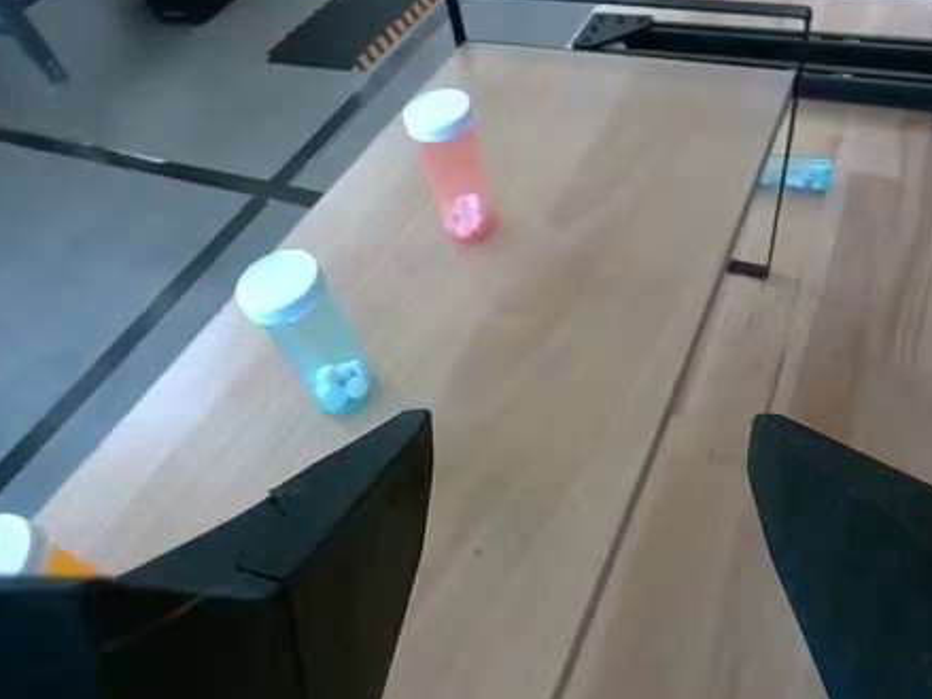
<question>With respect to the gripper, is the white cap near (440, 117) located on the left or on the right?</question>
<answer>left</answer>
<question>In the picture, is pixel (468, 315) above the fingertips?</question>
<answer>yes</answer>
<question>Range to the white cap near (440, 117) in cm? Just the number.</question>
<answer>26.2</answer>
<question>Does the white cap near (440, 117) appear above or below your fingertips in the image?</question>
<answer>above</answer>
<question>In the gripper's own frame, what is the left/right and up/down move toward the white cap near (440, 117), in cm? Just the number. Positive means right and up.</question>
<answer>-4.9, 4.1</answer>
